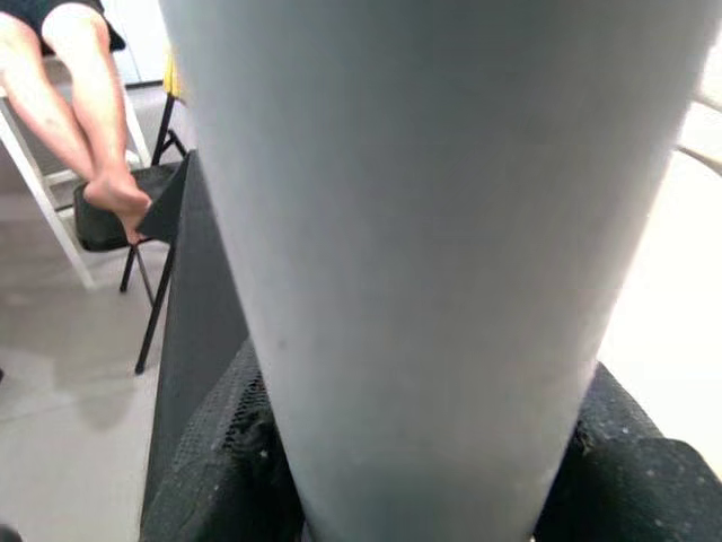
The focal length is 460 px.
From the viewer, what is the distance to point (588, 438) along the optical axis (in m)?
0.060

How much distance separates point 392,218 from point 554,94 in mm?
18

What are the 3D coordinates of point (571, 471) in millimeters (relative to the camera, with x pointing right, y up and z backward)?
(28, -27, -61)

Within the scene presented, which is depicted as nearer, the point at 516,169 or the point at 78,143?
the point at 516,169

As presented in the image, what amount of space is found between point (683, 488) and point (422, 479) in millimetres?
31

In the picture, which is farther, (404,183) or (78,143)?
(78,143)

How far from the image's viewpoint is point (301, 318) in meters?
0.054

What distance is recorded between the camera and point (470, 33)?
3.9cm

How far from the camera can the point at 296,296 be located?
5.3 cm

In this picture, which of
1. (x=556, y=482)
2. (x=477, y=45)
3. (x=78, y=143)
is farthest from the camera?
(x=78, y=143)

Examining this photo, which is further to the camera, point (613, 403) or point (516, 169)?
point (613, 403)

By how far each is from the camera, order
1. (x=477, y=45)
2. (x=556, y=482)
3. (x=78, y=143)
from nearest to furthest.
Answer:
1. (x=477, y=45)
2. (x=556, y=482)
3. (x=78, y=143)

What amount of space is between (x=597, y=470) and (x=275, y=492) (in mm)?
42

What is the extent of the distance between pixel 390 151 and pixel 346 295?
16mm

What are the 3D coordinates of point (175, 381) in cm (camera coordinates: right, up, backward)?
(-8.8, -5.5, -22.3)

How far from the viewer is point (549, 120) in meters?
0.042

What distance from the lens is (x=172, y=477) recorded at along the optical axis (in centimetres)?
5.8

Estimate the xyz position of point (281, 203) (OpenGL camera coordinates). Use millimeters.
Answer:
(-8, 7, -48)

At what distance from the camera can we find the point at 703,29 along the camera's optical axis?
0.042 metres

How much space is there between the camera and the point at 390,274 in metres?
0.049

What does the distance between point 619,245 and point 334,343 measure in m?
0.034

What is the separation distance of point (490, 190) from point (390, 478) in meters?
0.035

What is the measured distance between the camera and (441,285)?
0.160ft
